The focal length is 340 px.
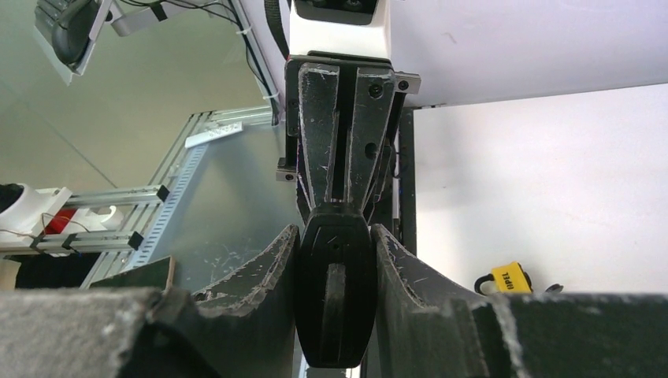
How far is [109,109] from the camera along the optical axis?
1501 mm

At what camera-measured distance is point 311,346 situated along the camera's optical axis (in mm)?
118

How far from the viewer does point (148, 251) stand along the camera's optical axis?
0.64m

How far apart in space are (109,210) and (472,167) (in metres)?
0.76

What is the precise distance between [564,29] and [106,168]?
170.5 centimetres

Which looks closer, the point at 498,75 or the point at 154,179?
the point at 498,75

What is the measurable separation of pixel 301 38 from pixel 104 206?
777 millimetres

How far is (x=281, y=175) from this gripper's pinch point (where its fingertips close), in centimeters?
10.5

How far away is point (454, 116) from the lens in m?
0.70

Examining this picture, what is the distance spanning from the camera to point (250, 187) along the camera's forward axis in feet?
2.30

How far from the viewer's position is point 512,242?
1.614 ft

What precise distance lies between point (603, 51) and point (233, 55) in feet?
3.48

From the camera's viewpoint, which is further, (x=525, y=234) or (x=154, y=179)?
(x=154, y=179)

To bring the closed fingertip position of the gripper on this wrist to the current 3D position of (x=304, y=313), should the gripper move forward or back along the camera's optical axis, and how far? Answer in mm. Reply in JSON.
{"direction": "back", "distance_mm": 32}

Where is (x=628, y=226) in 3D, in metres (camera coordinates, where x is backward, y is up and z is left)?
(-0.468, -0.051, -0.407)

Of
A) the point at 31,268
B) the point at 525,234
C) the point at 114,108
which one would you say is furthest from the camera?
the point at 114,108

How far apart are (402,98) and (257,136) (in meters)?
0.66

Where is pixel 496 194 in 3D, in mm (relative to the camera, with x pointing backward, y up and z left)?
(-553, -8, -262)

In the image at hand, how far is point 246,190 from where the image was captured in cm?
69.4

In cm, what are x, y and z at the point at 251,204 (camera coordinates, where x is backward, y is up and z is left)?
(-66.5, -2.9, 16.7)

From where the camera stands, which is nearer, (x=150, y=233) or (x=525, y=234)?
(x=525, y=234)

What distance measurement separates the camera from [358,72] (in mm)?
177

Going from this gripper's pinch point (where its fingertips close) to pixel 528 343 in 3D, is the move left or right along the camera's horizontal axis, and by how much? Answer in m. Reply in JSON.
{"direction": "right", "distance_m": 0.019}

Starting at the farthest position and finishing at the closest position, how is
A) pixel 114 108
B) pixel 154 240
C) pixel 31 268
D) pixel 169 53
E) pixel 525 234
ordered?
pixel 114 108
pixel 169 53
pixel 31 268
pixel 154 240
pixel 525 234

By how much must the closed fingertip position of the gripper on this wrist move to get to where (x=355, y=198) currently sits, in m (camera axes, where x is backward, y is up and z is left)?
(-0.038, 0.013, -0.011)

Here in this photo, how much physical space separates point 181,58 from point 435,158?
118.1 cm

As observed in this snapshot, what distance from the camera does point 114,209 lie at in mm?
721
